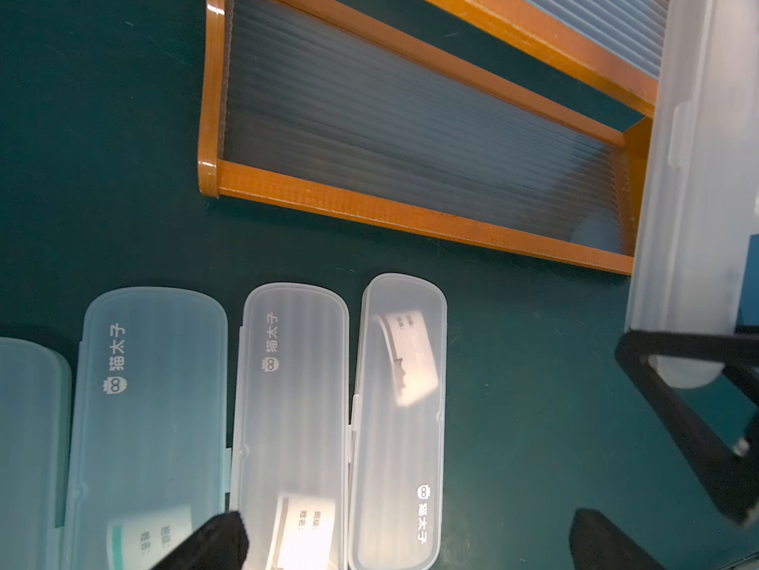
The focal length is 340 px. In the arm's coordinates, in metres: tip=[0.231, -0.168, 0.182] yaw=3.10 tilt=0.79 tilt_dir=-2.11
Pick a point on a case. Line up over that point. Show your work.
Case: at (400, 381)
Going straight down, the gripper lands at: (312, 440)
Offset right in the picture ≈ 0.065 m
Offset up in the picture ≈ 0.038 m
Picture right, in the arm's axes = (cos(yaw), sin(yaw)) = (cos(3.10), sin(3.10)) = (-0.999, 0.042)
Picture up, in the arm's axes = (-sin(yaw), cos(yaw)) = (-0.042, -0.999)
Move = offset right × picture right + offset up × picture up = 0.065 × (-0.999, 0.042) + 0.038 × (-0.042, -0.999) = (-0.067, -0.035) m
New position = tip + move = (0.231, -0.168) + (-0.067, -0.035) = (0.164, -0.203) m
Length of the move = √((-0.067)² + (-0.035)²) = 0.076 m
Lined up before the move (within 0.02 m)? 0.076 ≥ 0.02, so no
